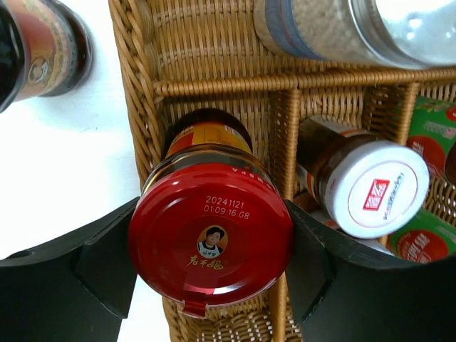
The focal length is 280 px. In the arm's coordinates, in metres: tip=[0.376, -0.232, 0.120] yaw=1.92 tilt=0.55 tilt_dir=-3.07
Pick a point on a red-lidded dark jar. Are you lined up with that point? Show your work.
Red-lidded dark jar: pixel (211, 227)
Where the gripper would land: (212, 205)
Offset right in the picture ≈ -0.006 m
Offset up in the picture ≈ 0.016 m (as if seen from straight overhead; perspective puts the point's pixel below the landing spot)
Picture right, in the arm's axes = (cos(yaw), sin(yaw)) = (cos(1.92), sin(1.92)) = (-0.342, 0.940)
Picture up, in the arm's axes = (-sin(yaw), cos(yaw)) = (-0.940, -0.342)
Move = offset right · picture right + offset up · picture up = -0.006 · (-0.342, 0.940) + 0.016 · (-0.940, -0.342) = (-0.013, -0.011) m
Goal = tip + move = (0.376, -0.232) + (-0.013, -0.011) = (0.363, -0.243) m
Distance to move = √((-0.013)² + (-0.011)²) = 0.017 m
Lined up (within 0.02 m)? 0.017 < 0.02, so yes
